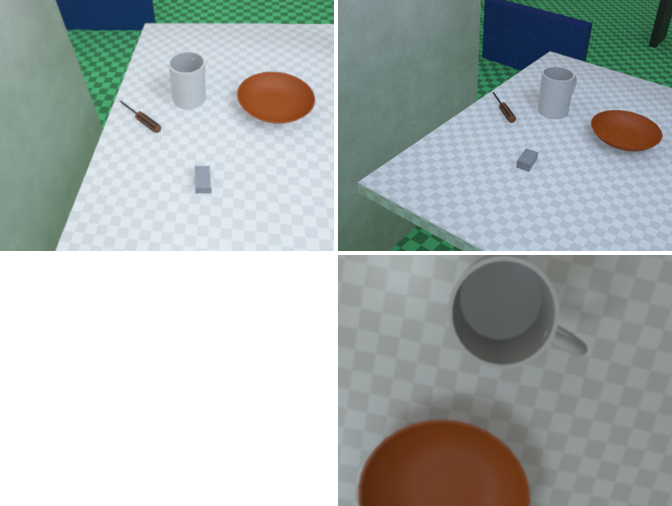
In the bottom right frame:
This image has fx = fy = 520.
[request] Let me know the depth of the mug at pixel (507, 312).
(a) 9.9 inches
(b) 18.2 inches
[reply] (b)
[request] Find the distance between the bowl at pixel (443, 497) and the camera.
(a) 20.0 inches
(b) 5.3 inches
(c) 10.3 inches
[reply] (a)
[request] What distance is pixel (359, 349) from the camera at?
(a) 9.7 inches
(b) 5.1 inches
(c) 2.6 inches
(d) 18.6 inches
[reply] (d)
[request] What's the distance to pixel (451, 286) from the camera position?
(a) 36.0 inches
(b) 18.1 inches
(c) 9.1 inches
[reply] (b)
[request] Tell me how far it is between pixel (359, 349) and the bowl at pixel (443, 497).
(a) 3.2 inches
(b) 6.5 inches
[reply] (b)
